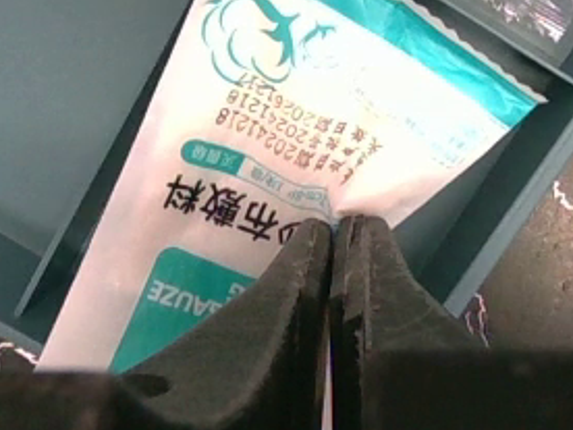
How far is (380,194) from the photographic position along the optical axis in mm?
142

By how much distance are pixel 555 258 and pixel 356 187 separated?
0.228 ft

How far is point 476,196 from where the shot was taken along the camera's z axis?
180mm

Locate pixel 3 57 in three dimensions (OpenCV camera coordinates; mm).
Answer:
(-63, -36, 190)

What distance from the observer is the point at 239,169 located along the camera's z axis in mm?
144

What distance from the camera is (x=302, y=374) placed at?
10.4 centimetres

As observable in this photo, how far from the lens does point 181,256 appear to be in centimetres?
15.2

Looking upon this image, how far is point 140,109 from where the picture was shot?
0.616 ft

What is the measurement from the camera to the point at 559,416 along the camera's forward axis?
0.03 metres

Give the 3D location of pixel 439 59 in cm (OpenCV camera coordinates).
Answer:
(2.5, -2.5, 13.0)

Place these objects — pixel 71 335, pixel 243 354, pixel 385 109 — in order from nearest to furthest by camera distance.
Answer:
1. pixel 243 354
2. pixel 385 109
3. pixel 71 335

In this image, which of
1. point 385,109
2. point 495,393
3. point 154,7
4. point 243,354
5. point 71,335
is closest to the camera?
point 495,393

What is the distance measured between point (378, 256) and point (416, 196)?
0.089ft

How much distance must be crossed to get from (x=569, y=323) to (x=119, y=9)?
12.7cm

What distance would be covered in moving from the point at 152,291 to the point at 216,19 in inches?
2.04

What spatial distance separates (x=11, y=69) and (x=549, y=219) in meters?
0.13

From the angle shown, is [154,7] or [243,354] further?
[154,7]

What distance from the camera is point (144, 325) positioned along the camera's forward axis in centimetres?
15.7

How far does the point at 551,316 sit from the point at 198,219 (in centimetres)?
9.3

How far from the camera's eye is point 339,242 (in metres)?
0.14

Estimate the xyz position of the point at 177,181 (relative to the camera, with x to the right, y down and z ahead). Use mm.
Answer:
(-19, -6, 146)

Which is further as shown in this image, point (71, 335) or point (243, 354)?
point (71, 335)
